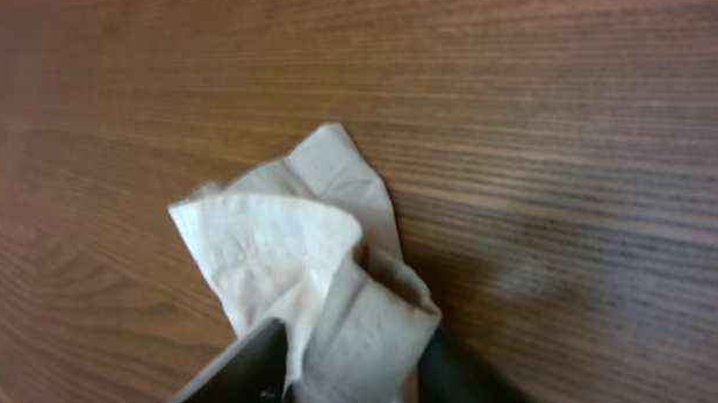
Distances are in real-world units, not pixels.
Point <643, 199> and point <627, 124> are 3 cm apart.
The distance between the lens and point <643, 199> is 13 cm.
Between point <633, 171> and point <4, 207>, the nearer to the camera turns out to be point <633, 171>.
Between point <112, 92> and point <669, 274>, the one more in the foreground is point <669, 274>.
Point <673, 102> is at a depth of 13 cm.
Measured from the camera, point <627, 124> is 14 cm away.
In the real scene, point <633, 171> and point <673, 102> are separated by 3 cm, point to point.
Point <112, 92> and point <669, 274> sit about 36 cm from each other.
